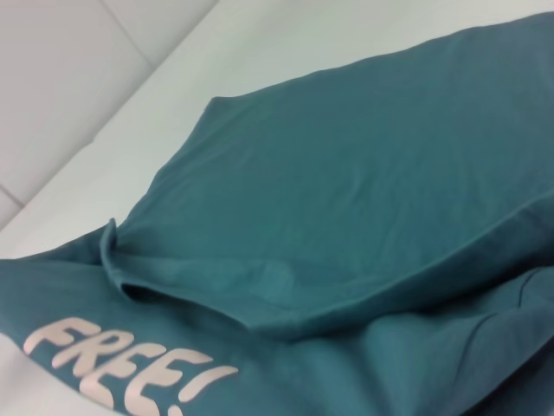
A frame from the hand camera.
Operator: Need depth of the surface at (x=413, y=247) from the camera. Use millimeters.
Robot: 350 mm
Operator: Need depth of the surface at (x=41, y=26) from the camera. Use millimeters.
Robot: 919 mm
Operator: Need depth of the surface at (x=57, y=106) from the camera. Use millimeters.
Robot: 944 mm
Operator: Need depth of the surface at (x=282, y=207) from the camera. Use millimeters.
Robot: 455 mm
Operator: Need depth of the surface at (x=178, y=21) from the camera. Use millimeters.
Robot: 1122 mm
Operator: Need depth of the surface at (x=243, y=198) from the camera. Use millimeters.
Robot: 495 mm
